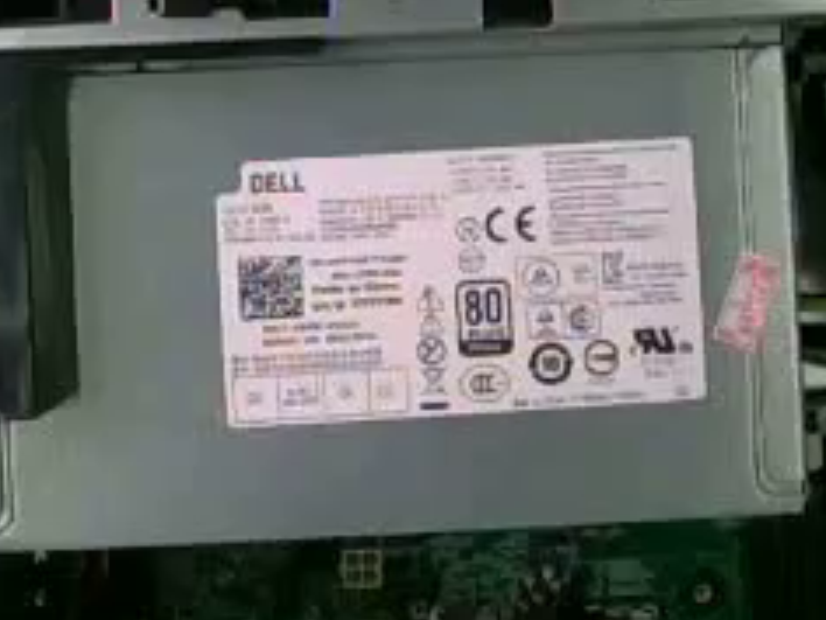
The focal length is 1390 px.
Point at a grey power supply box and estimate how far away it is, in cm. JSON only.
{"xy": [397, 292], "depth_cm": 22.2}
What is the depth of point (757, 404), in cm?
22.3
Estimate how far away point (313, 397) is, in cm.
22.2
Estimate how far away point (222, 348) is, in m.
0.222
